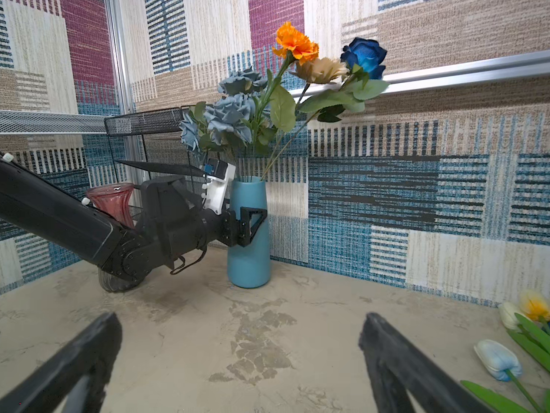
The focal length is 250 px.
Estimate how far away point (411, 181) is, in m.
0.51
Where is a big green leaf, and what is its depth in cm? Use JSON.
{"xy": [282, 101], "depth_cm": 44.2}
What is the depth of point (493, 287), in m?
0.46
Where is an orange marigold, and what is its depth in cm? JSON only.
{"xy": [292, 39], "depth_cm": 37.7}
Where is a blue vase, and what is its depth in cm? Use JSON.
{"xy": [247, 259], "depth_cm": 52.1}
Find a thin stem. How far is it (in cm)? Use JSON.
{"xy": [509, 373], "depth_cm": 30.8}
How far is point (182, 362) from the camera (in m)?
0.37
